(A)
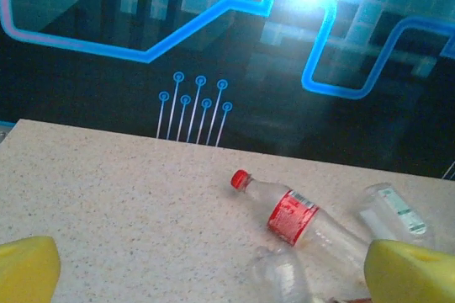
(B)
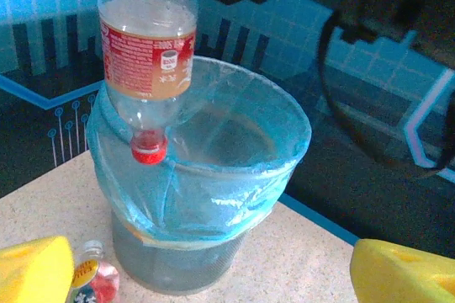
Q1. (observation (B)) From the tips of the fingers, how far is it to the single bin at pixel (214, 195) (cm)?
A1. 23 centimetres

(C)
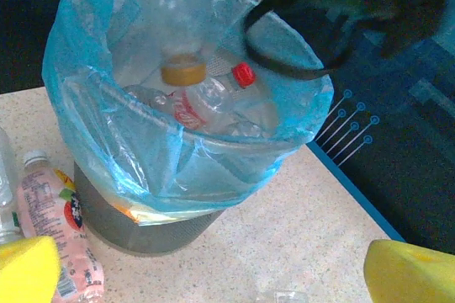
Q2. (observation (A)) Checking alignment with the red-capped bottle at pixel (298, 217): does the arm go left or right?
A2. right

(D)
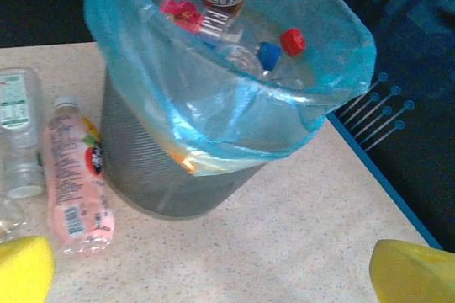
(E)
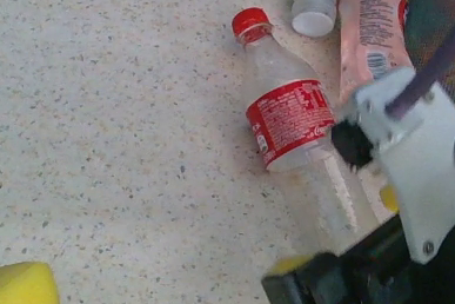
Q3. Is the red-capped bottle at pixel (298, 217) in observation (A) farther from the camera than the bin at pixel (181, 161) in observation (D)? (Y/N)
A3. Y

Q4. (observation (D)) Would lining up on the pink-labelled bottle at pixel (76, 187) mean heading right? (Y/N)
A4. N

